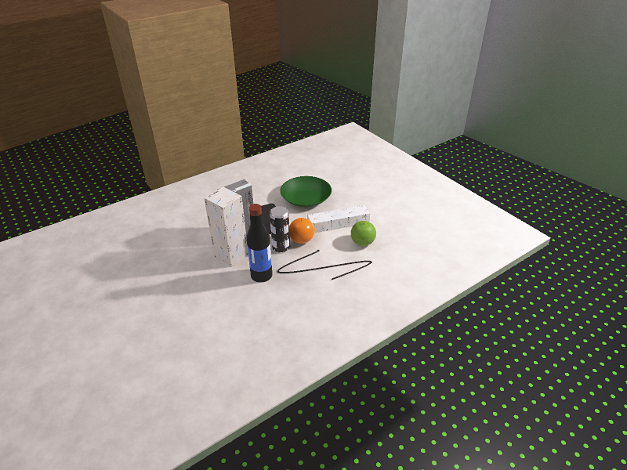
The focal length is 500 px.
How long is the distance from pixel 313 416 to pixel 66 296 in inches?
41.62

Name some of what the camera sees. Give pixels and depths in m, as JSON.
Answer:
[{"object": "can", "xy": [280, 229], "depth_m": 1.388}, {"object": "bowl", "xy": [306, 191], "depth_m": 1.685}, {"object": "box", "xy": [338, 218], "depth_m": 1.511}]

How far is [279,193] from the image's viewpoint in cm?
168.2

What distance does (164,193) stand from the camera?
5.540 ft

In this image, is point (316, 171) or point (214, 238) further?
point (316, 171)

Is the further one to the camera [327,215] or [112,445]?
[327,215]

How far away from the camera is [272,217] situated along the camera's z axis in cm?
137.0

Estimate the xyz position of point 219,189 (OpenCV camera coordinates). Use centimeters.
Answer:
(-25.1, -12.1, 133.2)

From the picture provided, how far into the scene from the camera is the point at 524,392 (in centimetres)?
202.2

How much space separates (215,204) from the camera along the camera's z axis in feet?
4.212

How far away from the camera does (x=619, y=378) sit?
206.9 centimetres

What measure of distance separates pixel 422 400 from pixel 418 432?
0.139m

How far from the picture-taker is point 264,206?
1.612 m

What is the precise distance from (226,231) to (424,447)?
1148 mm

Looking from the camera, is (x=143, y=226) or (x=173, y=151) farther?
(x=173, y=151)

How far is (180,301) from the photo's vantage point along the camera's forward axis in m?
1.298

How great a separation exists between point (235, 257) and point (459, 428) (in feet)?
3.764

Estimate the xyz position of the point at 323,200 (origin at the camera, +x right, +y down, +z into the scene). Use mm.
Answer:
(32, -114, 1628)
